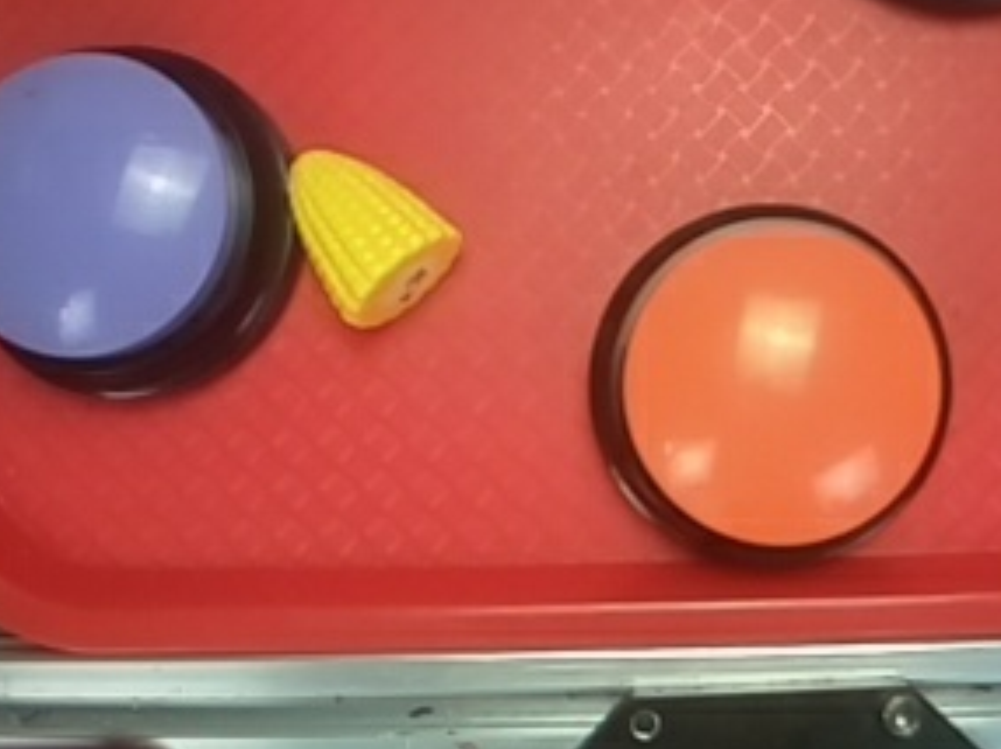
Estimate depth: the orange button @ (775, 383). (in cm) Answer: 25.4 cm
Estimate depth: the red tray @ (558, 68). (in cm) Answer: 29.2 cm
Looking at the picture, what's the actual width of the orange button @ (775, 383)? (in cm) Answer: 8.1 cm
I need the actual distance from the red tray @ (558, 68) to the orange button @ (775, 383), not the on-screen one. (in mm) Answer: 103 mm
